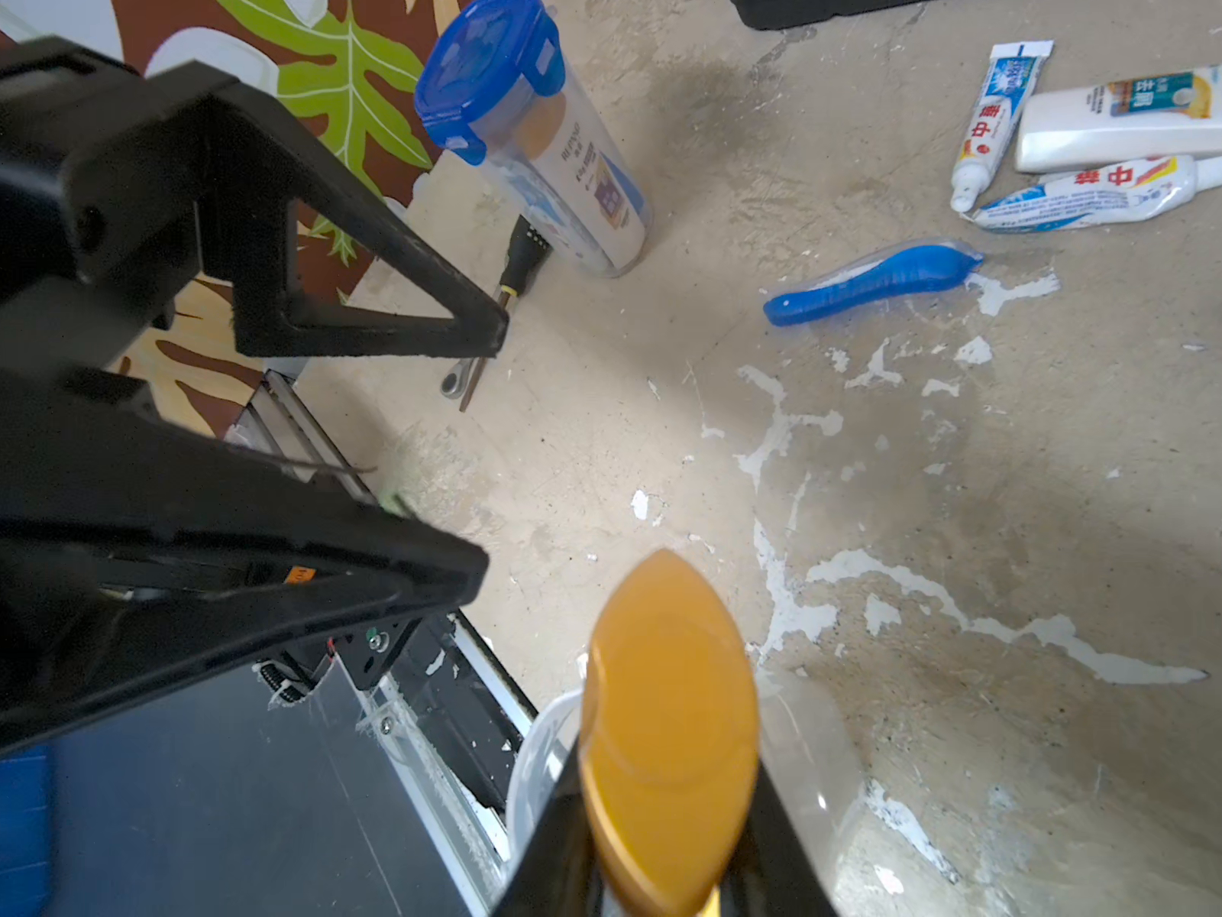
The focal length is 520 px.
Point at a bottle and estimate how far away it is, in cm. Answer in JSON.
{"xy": [1171, 119], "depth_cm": 22.3}
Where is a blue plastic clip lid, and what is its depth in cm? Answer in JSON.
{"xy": [499, 46], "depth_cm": 26.1}
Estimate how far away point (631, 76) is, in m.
0.451
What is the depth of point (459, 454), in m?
0.403
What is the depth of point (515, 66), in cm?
25.4
